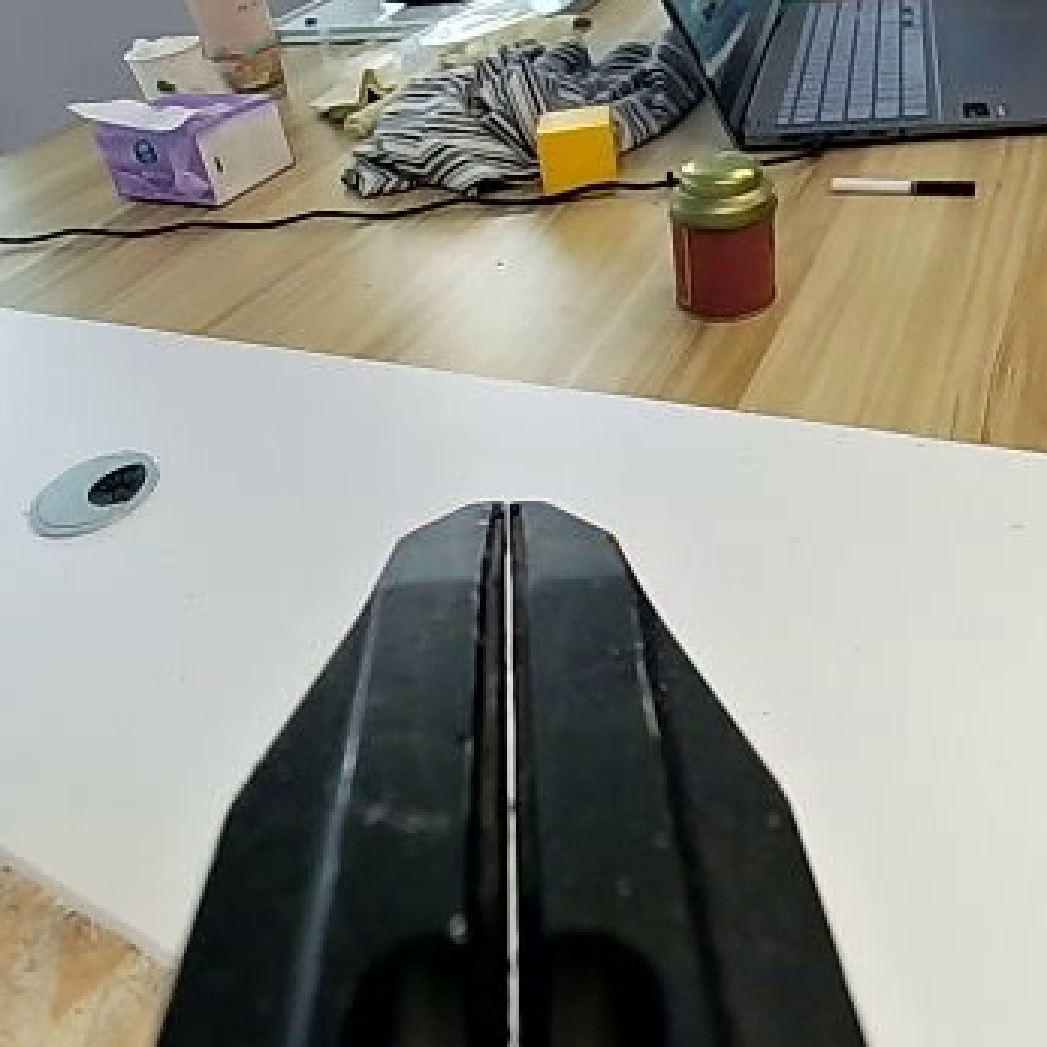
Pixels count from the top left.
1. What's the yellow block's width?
5.3 cm
